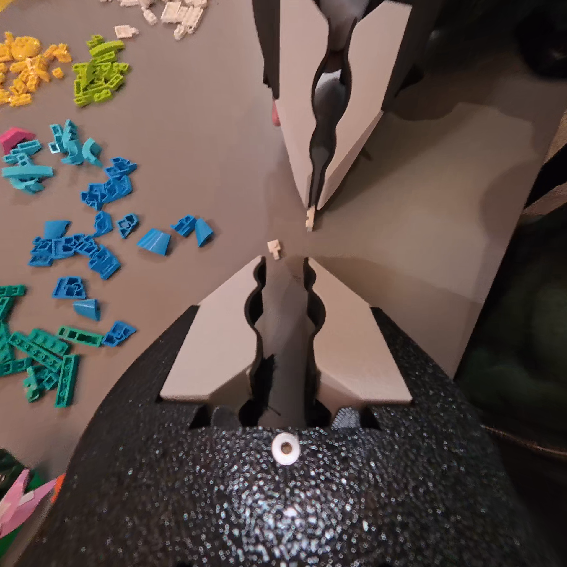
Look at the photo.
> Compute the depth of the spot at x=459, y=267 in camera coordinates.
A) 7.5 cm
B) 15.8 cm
B
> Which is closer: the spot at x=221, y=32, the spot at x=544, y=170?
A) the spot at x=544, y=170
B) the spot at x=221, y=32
B
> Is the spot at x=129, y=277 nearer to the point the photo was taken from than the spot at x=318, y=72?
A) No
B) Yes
A
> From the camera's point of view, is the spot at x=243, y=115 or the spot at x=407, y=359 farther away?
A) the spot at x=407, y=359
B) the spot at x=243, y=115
B
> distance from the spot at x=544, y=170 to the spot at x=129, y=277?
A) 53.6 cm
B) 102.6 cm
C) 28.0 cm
A
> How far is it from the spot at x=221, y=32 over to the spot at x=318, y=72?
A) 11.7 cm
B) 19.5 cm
B
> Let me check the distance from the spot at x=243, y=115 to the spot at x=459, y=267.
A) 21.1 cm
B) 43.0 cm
A
